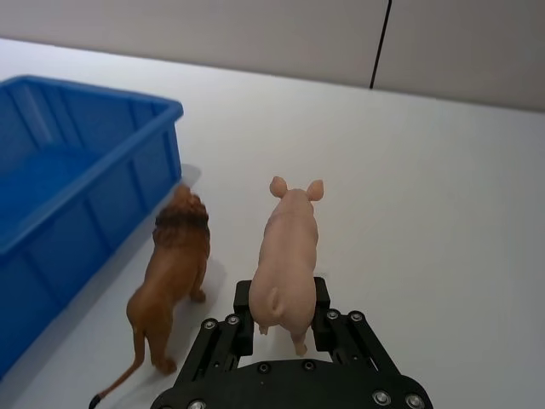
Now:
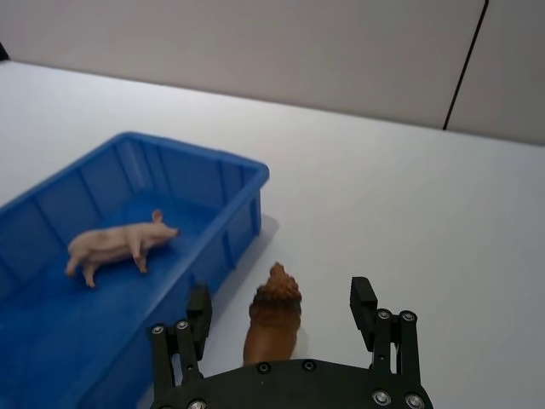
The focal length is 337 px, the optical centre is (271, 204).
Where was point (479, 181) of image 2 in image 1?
[400, 129]
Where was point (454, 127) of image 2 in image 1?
[380, 86]
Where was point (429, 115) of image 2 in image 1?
[355, 75]
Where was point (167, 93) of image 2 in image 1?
[86, 56]
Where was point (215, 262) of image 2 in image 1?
[122, 200]
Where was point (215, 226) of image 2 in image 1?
[116, 155]
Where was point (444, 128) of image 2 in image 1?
[370, 87]
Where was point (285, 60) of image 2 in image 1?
[211, 19]
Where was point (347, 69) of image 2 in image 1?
[273, 28]
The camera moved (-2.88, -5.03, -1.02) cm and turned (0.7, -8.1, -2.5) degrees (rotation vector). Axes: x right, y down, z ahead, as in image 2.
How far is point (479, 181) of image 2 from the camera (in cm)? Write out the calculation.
In image 1: (400, 129)
Lens distortion: small
Corrected for the turn = (400, 129) rotated by (-0.7, 8.1, 2.5) degrees = (461, 135)
Disparity in y = 135 - 181 = -46 px
Pixels from centre = 135 - 204 = -69 px
Depth = (focal length × move down - pixels from centre × move ahead) / disparity = (337 × (-5.03) - (-69) × (-1.02)) / (-46) = (-1695.11 - 70.38) / (-46) = -1765.49 / (-46) = 38.4 cm
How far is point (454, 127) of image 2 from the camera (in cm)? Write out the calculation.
In image 1: (380, 86)
Lens distortion: small
Corrected for the turn = (380, 86) rotated by (-0.7, 8.1, 2.5) degrees = (440, 90)
Disparity in y = 90 - 127 = -37 px
Pixels from centre = 90 - 204 = -114 px
Depth = (focal length × move down - pixels from centre × move ahead) / disparity = (337 × (-5.03) - (-114) × (-1.02)) / (-37) = (-1695.11 - 116.28) / (-37) = -1811.39 / (-37) = 49.0 cm
